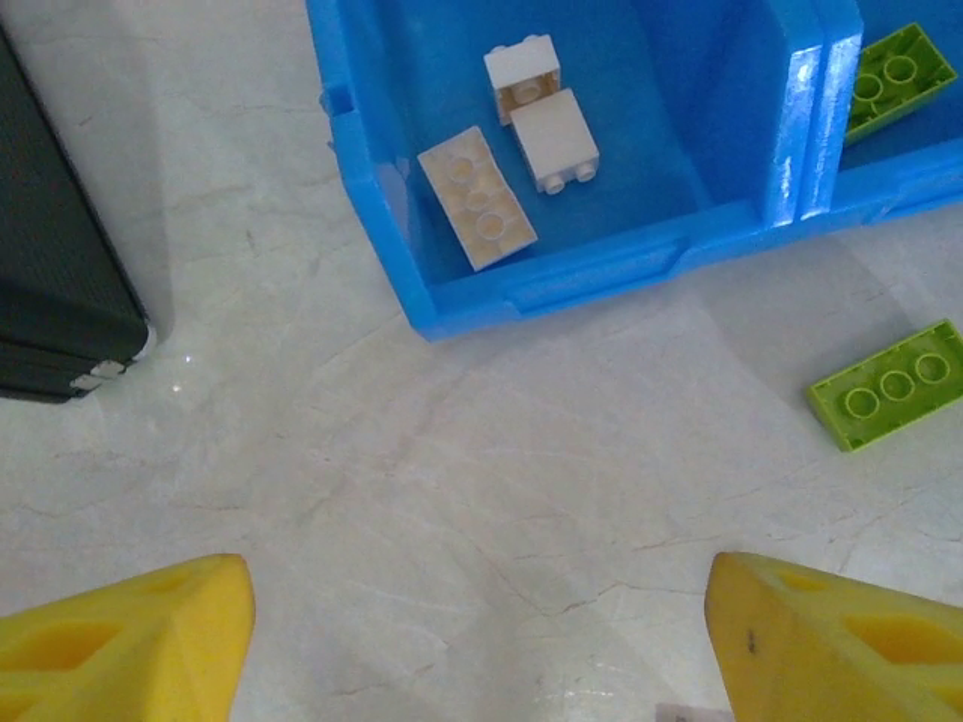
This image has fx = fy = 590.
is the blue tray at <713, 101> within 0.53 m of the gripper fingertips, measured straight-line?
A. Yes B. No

A.

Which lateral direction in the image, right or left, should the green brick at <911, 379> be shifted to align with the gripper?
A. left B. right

A.

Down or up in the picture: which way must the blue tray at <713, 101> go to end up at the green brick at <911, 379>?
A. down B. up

A.

